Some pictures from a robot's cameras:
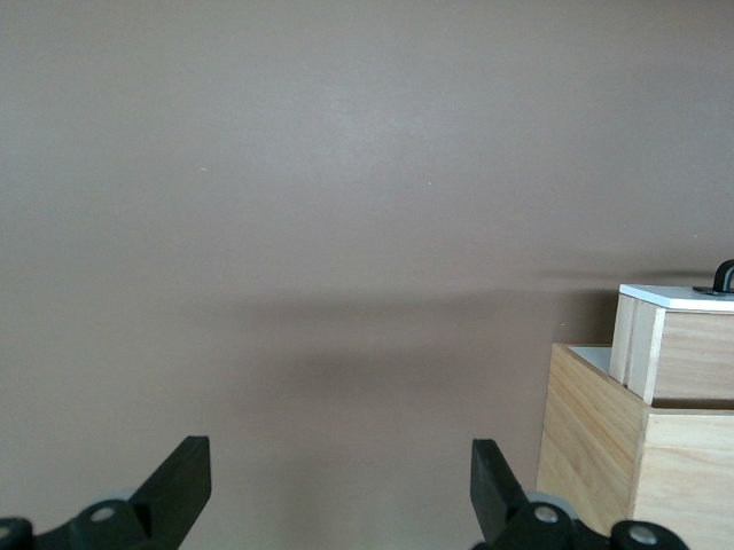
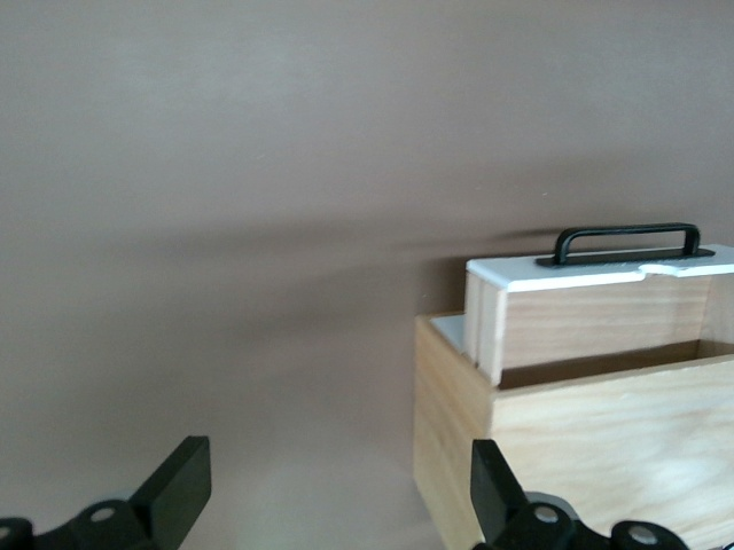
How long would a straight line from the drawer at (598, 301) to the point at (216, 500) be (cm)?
Roughly 52.9 cm
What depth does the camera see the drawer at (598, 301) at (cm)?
Roughly 47.9 cm
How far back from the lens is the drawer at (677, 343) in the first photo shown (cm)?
Roughly 43.2 cm
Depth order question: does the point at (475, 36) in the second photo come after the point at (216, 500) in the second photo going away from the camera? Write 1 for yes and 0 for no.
0
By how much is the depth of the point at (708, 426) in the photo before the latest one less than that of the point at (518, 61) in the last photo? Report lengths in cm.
12.3 cm
